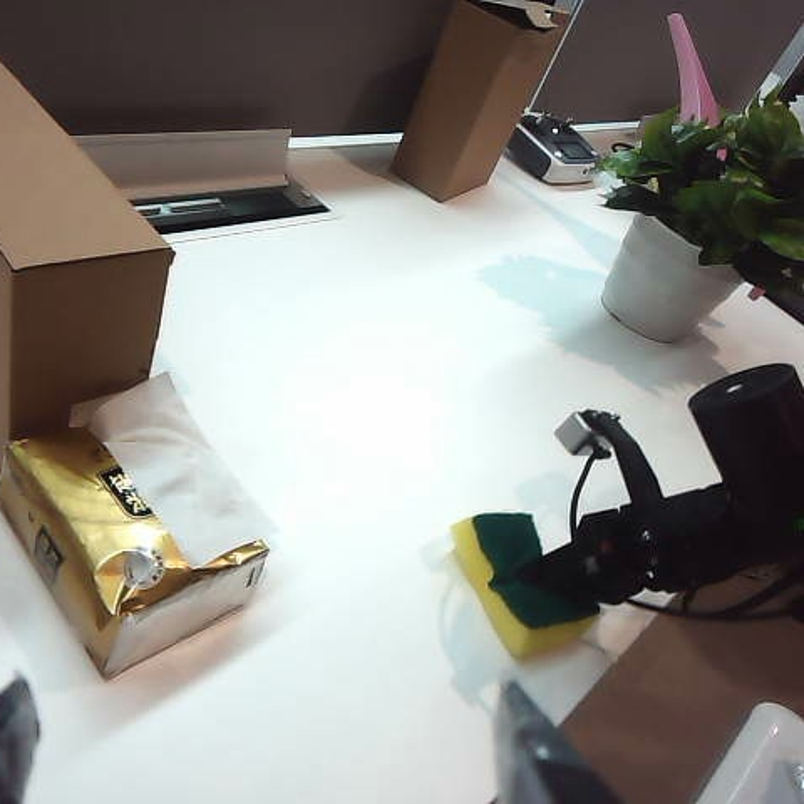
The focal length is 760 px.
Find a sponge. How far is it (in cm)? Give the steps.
Position in the image: (533, 620)
Opposite edges: (490, 515), (559, 643)
Span in the image = sqrt((559 - 490)**2 + (643 - 515)**2) = 145 px
Actual span ~ 9.9 cm
Distance from the camera = focal length * actual span / span in the image = 760 * 9.9 / 145 = 51.9 cm
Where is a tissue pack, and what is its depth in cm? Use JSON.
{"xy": [119, 578], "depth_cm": 39.7}
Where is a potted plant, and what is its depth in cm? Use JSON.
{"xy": [737, 200], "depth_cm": 79.3}
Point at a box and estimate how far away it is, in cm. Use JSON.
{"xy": [19, 272], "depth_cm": 37.3}
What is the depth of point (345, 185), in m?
1.009
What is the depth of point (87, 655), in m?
0.421
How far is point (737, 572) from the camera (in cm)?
47.1
